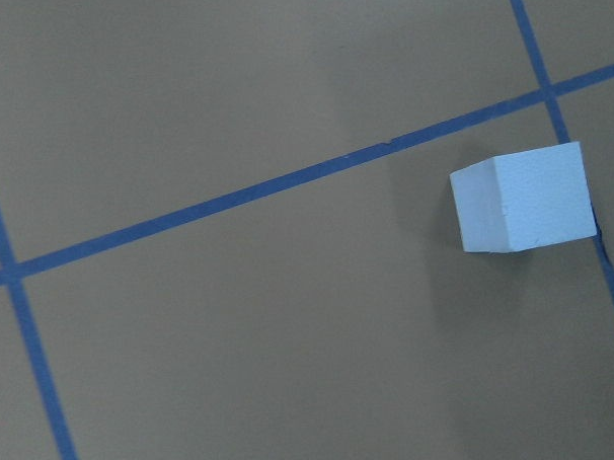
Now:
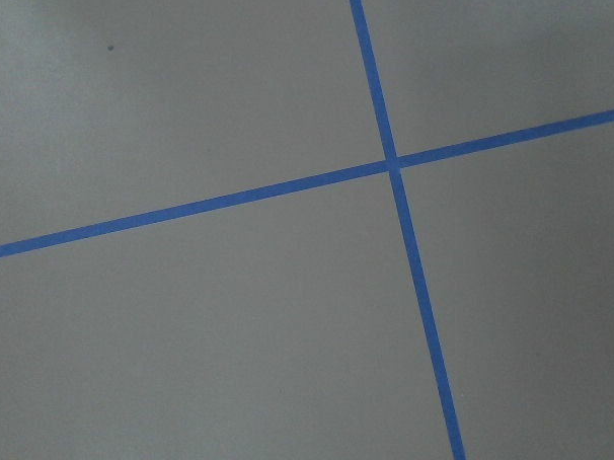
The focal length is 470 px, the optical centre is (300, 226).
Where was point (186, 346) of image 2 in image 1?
out of view
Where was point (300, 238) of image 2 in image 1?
out of view
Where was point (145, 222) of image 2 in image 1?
out of view
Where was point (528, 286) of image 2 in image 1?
[211, 402]
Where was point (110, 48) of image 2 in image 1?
out of view
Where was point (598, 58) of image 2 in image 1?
[270, 109]
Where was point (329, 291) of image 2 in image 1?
out of view
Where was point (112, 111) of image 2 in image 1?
out of view
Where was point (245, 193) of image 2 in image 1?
out of view
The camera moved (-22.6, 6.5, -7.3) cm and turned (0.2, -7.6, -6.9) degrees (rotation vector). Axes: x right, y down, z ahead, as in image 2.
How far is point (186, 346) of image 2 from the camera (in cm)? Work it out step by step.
Match in image 1: out of view, so can't triangulate
Depth ≈ 40.1 cm
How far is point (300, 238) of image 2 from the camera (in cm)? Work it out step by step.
Match in image 1: out of view, so can't triangulate
Depth ≈ 40.3 cm
